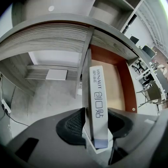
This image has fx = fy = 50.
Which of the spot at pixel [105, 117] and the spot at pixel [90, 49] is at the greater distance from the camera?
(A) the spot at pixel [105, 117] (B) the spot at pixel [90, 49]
(B)

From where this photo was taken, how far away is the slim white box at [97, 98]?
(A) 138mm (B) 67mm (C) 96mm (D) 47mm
(B)

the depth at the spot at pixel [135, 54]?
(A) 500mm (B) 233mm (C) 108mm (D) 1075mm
(C)

